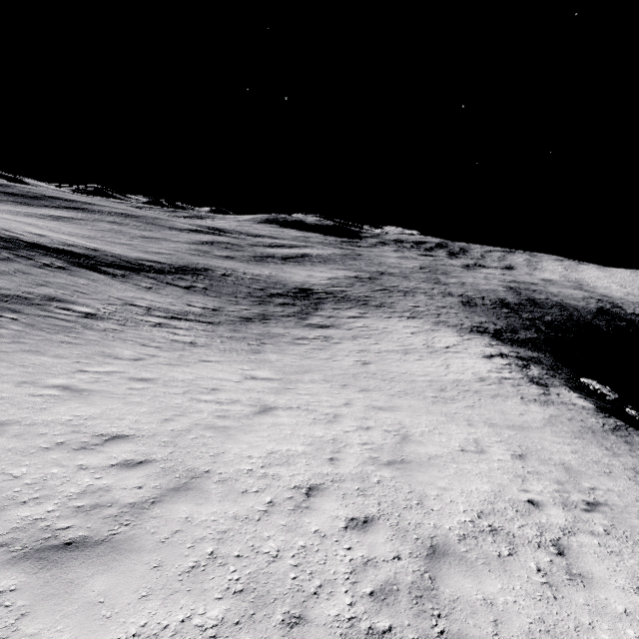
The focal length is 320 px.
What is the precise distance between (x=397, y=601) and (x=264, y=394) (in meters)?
7.86

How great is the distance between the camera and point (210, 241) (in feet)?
231

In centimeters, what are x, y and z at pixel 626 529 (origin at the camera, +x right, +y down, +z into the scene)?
(575, 393, 598)

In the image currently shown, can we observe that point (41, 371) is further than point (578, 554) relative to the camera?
Yes

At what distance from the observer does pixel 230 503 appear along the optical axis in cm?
514

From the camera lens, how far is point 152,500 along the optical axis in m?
4.93

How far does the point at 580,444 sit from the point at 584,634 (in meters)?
8.06

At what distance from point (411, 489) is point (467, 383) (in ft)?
36.8

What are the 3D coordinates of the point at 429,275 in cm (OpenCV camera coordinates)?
(2327, -937, 6738)

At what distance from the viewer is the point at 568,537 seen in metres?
5.51

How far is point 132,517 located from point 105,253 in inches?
1466

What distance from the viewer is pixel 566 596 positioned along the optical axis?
4.25 metres

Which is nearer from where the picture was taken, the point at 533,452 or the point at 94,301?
the point at 533,452

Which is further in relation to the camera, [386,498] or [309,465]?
[309,465]

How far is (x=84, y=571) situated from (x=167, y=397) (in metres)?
5.93

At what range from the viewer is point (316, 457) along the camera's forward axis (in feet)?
23.4

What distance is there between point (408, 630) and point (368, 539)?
1.33 meters

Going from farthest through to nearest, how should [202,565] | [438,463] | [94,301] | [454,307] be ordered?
[454,307] → [94,301] → [438,463] → [202,565]

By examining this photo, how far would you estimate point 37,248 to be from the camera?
27.4m

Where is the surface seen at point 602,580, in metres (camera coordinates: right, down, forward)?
(4.10, 3.78, 4.63)

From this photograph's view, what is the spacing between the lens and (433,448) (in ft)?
27.8

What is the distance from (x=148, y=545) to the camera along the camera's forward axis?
4090 millimetres

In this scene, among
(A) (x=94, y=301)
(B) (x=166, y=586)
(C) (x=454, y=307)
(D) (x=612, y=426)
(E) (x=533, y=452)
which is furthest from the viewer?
(C) (x=454, y=307)
